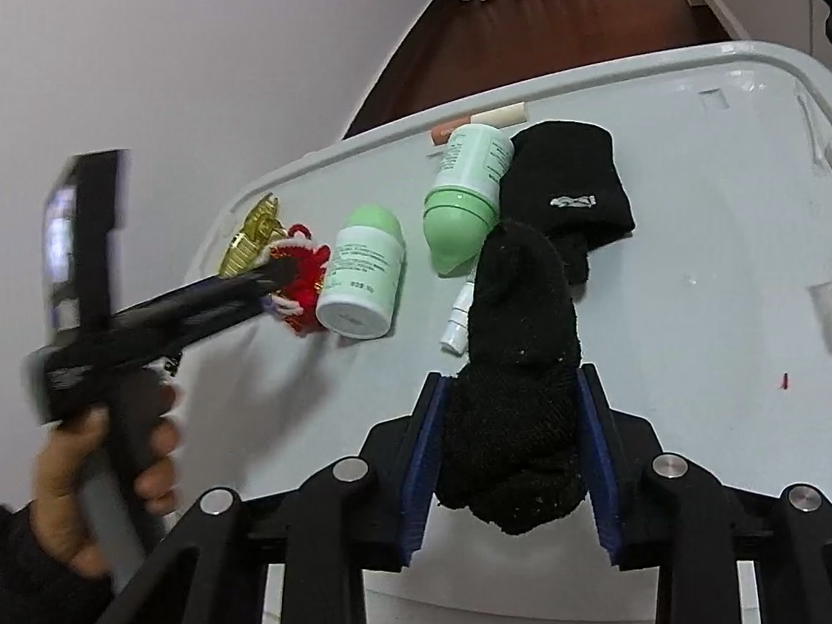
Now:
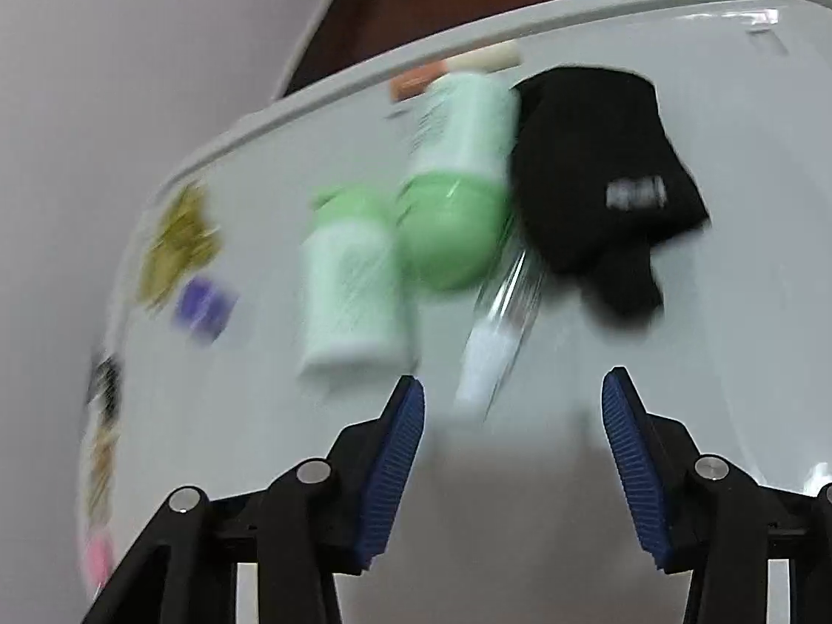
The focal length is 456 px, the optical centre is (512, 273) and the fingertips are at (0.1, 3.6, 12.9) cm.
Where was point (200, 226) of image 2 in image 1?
[272, 226]
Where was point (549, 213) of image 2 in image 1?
[512, 215]
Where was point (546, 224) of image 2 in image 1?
[507, 224]
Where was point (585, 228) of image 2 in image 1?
[534, 228]
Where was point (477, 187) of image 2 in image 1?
[472, 200]
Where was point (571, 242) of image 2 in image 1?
[522, 233]
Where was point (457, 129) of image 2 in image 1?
[463, 160]
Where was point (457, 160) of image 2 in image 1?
[460, 182]
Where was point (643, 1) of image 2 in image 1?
[634, 69]
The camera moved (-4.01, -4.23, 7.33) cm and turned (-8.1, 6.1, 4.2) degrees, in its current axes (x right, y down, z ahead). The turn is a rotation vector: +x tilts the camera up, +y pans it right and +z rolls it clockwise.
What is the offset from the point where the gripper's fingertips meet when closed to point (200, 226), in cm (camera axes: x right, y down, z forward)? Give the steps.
In image 1: (272, 226)
Lens distortion: too large to triangulate
Depth ≈ 26.6 cm
Right of the camera ≈ -22.0 cm
Down from the camera ≈ -3.3 cm
Offset = (right, down, depth) - fingertips = (-22.0, -3.3, 26.6) - (0.1, 3.6, 12.9) = (-22.1, -6.9, 13.7) cm
Would closing now pinch that exact spot? no
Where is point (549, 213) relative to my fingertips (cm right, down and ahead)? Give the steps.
In image 1: (512, 215)
Lens distortion: small
Corrected for the turn = (512, 215) rotated by (8.1, -6.1, -4.2) degrees = (456, 149)
Disparity in x = 456 - 549 = -93 px
Pixels from centre = 456 - 512 = -56 px
Depth = (focal length * move right - pixels from centre * move ahead) / disparity = (456 * (-4.01) - (-56) * 7.33) / (-93) = (-1828.56 - (-410.48)) / (-93) = -1418.08 / (-93) = 15.2 cm
Right of the camera = (x - centre x) * depth / focal length = (549 - 512) * 15.2 / 456 = 1.2 cm
Down from the camera = (y - centre y) * depth / focal length = (213 - 273) * 15.2 / 456 = -2.0 cm
Offset = (right, down, depth) - fingertips = (1.2, -2.0, 15.2) - (0.1, 3.6, 12.9) = (1.1, -5.6, 2.3) cm
Would closing now pinch that exact spot? no
